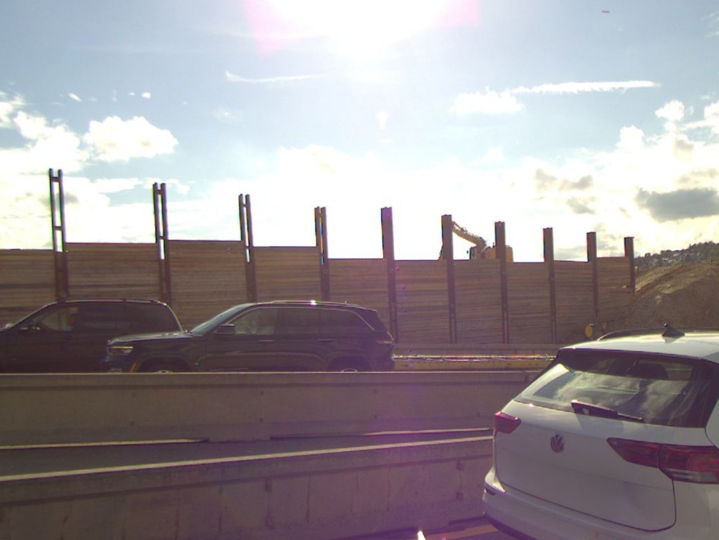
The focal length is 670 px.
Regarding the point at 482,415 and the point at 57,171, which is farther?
the point at 57,171

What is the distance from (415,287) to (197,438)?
2139 centimetres

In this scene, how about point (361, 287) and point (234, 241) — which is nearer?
point (234, 241)

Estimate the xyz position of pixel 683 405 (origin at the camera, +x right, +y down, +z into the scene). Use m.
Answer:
(1.42, 0.56, 2.82)

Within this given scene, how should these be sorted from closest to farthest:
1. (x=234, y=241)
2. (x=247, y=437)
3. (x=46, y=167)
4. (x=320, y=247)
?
1. (x=247, y=437)
2. (x=46, y=167)
3. (x=234, y=241)
4. (x=320, y=247)

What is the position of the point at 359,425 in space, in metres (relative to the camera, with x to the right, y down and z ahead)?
(0.00, 1.94, 8.65)

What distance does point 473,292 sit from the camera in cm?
3057

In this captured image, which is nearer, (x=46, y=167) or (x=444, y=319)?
(x=46, y=167)

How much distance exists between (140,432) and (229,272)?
17.5 meters

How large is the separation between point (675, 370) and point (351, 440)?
227 inches

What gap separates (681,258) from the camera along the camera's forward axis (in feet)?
140

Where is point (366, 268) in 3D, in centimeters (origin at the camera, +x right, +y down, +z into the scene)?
(31, -4, 2796)

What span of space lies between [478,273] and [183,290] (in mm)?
13370

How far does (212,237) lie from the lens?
81.5ft

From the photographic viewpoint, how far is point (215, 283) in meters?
24.8

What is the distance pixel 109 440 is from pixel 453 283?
2333 centimetres

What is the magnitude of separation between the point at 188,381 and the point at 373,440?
232 centimetres

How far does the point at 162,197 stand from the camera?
24.1 m

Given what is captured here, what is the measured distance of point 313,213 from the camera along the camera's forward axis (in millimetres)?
27058

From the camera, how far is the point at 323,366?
882 cm

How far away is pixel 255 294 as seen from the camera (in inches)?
1004

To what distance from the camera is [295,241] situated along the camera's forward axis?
26476 millimetres

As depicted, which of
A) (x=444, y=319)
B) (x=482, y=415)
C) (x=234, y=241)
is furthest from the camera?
(x=444, y=319)
